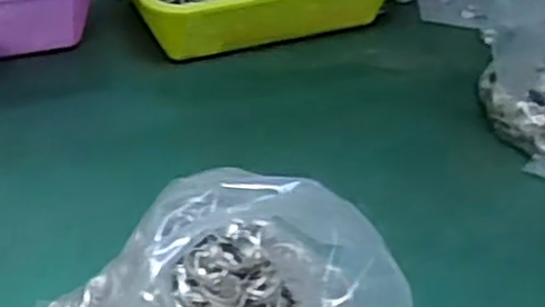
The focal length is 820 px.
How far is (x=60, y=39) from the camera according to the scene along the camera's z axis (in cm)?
74.3

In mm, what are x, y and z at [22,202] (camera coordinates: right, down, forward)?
(-187, 37, 596)

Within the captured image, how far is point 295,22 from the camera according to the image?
2.518 feet

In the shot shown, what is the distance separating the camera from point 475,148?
70.0 centimetres

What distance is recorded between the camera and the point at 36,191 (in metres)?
0.604

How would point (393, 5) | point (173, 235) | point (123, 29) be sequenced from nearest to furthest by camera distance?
point (173, 235) → point (123, 29) → point (393, 5)

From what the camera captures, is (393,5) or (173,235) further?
(393,5)

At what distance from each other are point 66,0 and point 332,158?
10.78 inches

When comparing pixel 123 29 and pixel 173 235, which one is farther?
pixel 123 29

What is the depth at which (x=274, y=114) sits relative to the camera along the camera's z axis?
27.53 inches

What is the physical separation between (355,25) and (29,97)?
0.323 m

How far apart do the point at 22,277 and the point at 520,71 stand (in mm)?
430

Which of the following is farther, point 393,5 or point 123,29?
point 393,5

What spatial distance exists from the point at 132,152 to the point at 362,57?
0.806 ft

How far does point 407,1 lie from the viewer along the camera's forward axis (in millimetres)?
887

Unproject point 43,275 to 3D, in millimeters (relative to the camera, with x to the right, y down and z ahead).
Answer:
(-157, 84, 550)

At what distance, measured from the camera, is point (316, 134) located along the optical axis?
691mm

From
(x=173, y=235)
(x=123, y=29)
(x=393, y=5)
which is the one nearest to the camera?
(x=173, y=235)

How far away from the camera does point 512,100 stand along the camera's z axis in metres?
0.701

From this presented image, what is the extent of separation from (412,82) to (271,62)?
0.124 m

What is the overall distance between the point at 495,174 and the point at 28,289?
0.374 meters

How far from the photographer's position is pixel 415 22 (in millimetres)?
848

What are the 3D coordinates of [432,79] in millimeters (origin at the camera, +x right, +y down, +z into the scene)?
(138, -65, 752)
